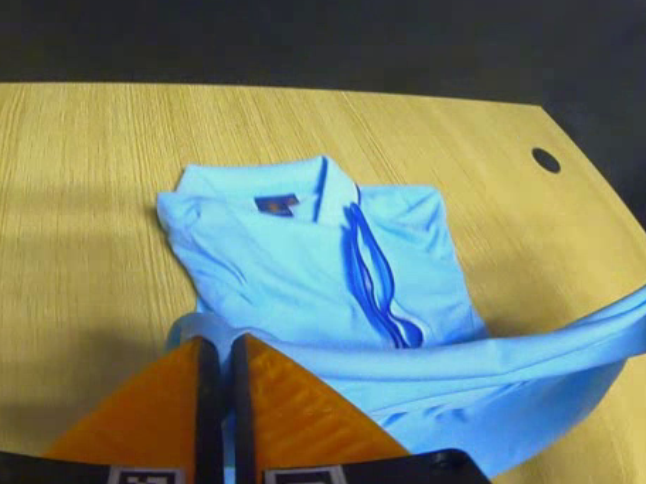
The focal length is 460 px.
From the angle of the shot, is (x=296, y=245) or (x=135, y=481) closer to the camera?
(x=135, y=481)

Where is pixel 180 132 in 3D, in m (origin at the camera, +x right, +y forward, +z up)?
(-0.138, 0.412, 0.120)

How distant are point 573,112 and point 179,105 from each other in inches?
27.04

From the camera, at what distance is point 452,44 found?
487mm

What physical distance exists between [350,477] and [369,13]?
0.443 m

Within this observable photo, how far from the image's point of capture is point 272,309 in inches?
12.64

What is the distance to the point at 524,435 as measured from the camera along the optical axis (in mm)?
283

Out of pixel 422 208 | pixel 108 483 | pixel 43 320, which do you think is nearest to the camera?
pixel 108 483

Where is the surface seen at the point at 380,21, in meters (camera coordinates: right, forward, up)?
(0.069, 0.413, 0.250)

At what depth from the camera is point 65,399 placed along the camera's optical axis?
0.779 ft

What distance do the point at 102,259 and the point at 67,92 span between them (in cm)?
22.9

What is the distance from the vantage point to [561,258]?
0.479m

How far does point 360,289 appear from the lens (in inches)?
14.09

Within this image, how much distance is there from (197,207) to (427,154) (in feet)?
0.975

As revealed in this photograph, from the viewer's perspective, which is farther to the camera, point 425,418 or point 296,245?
point 296,245

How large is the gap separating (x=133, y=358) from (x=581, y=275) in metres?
0.470

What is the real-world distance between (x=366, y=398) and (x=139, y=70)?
1.281 ft

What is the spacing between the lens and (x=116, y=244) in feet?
1.044

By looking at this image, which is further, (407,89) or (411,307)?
(407,89)

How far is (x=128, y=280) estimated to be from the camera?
30.3 cm

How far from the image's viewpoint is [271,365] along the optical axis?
13.3 cm

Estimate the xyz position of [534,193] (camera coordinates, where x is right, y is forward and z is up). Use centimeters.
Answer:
(27.9, 54.7, 5.8)

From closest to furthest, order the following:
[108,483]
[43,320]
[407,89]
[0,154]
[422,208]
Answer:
[108,483], [43,320], [0,154], [422,208], [407,89]
